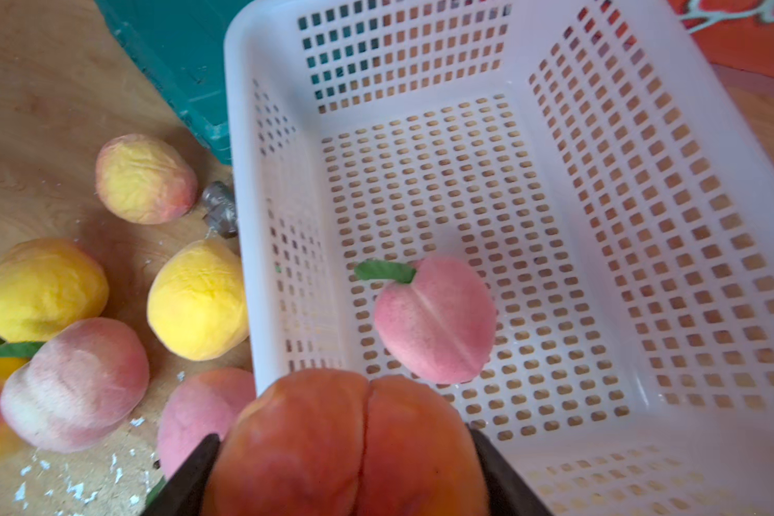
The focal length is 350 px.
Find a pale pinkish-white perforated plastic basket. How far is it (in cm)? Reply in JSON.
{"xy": [746, 325], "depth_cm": 18.3}
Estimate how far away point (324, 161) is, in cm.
31.7
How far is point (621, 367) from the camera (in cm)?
24.4
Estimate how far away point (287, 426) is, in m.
0.07
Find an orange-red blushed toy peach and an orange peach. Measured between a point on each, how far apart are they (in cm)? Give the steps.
Orange-red blushed toy peach: pixel (340, 466), depth ≈ 6.8 cm
Orange peach: pixel (314, 488), depth ≈ 6.6 cm
Difference in the image plane ≈ 0.5 cm
Depth difference = 6.8 − 6.6 = 0.2 cm
Straight-line distance = √(difference in the image plane² + depth difference²) = √(0.5² + 0.2²) = 0.5 cm
